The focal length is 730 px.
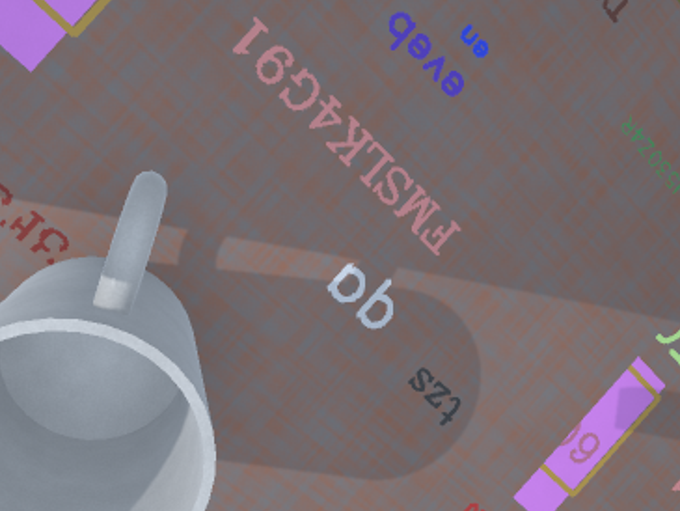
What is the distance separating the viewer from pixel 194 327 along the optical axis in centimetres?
28.6

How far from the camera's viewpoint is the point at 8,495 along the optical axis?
214 millimetres

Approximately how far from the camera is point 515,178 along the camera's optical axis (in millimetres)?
311

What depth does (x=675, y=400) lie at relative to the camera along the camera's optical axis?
1.135 ft

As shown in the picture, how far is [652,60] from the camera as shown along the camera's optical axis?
31.9cm

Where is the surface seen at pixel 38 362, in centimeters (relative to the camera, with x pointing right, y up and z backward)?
(-11.3, -4.0, -27.0)

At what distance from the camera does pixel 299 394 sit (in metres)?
0.300

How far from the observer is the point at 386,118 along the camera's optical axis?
0.294m

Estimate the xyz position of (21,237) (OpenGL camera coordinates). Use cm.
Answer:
(-11.6, 0.6, -26.7)

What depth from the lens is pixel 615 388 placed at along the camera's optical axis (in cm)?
33.7
